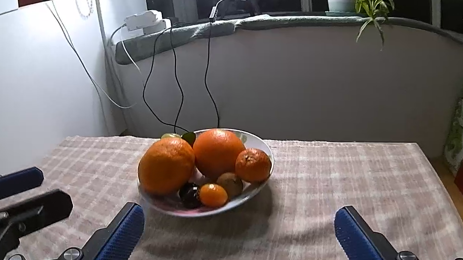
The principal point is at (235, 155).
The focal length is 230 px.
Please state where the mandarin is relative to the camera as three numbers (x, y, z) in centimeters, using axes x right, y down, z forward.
[1.7, 2.5, 23.8]
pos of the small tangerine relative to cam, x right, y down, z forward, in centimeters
[-2.5, 5.6, 23.2]
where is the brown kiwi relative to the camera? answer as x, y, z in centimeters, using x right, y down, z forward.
[-0.7, 4.6, 24.7]
